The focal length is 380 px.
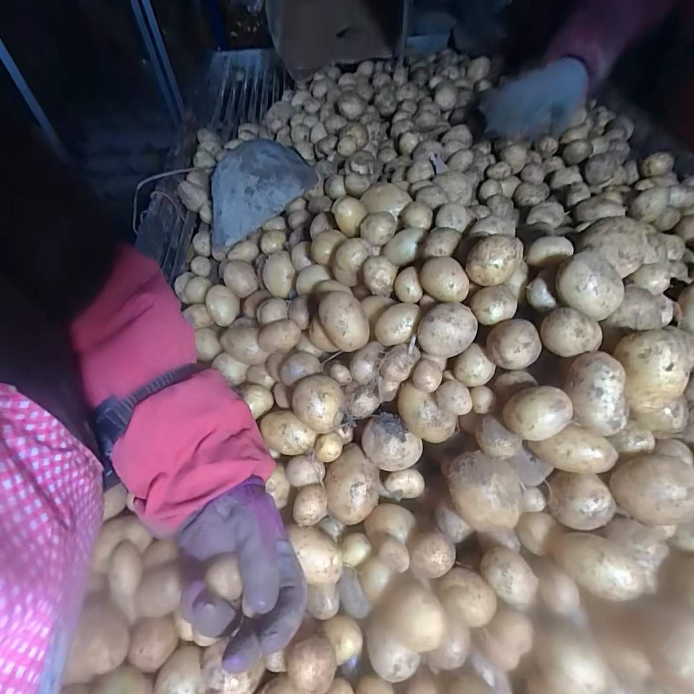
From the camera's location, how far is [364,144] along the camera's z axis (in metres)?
0.641

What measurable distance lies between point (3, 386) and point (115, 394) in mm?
154

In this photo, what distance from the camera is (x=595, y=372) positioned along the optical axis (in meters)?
0.268

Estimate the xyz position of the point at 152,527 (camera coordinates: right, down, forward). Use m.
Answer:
(-0.156, 0.145, 0.298)

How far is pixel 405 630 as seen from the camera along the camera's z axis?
0.287m

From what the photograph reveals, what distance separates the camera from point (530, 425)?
0.275m

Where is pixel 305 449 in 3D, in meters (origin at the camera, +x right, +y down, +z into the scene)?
(-0.042, 0.102, 0.377)

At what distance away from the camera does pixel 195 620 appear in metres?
0.244

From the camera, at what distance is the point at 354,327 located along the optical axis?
14.16 inches

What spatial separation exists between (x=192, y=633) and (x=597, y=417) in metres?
0.373

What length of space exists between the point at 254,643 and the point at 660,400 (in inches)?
12.59

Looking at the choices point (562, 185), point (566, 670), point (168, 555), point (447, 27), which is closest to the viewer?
point (566, 670)

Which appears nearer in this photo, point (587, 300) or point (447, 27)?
point (587, 300)

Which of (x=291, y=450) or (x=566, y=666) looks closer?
(x=566, y=666)

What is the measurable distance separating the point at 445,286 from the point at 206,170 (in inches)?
28.31

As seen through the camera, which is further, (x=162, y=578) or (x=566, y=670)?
(x=162, y=578)

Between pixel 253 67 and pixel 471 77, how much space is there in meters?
0.732

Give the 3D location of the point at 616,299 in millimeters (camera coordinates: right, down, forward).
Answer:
(203, -35, 293)

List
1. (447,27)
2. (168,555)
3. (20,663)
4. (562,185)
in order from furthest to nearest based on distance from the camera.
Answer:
(447,27) > (562,185) > (168,555) > (20,663)

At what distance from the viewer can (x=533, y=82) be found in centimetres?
57.2

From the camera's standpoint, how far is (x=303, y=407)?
0.349 meters

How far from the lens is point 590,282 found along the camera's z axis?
0.942 feet

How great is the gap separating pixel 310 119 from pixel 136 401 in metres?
0.697
